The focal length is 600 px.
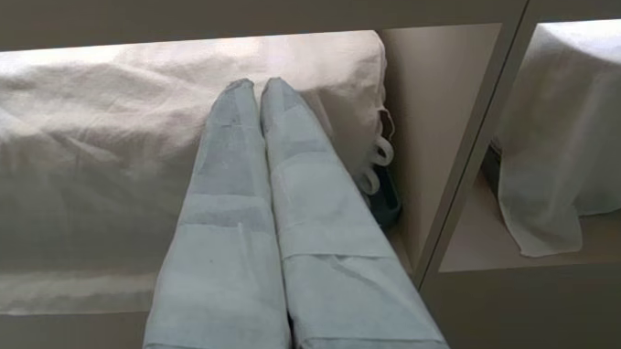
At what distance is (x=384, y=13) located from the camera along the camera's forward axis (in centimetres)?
50.4

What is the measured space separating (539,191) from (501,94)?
302 mm

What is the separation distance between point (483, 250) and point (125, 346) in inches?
20.63

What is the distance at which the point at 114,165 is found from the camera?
2.354 ft

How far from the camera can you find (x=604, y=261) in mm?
879

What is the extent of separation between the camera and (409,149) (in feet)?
2.589

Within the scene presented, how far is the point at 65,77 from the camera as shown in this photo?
723 mm

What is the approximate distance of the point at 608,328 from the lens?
1022 millimetres

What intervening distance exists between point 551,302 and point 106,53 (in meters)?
0.724

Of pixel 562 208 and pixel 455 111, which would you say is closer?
pixel 455 111

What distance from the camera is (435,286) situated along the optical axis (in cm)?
86.0

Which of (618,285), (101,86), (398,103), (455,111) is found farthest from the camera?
(618,285)

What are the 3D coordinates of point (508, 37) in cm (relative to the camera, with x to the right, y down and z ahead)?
(17.4, -12.4, 55.5)

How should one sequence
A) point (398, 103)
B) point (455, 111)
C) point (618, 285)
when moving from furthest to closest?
point (618, 285), point (398, 103), point (455, 111)

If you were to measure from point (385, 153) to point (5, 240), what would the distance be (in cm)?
51.5

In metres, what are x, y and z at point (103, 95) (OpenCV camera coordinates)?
(-0.265, -0.102, 0.726)

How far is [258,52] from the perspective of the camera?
0.761 meters

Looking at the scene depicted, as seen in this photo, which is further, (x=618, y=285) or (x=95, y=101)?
(x=618, y=285)

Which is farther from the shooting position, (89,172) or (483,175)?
(483,175)

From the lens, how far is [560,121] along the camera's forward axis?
32.73 inches

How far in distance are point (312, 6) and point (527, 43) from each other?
0.210 m

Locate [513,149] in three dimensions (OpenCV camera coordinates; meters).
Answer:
(0.282, -0.039, 0.898)

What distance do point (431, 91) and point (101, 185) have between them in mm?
418
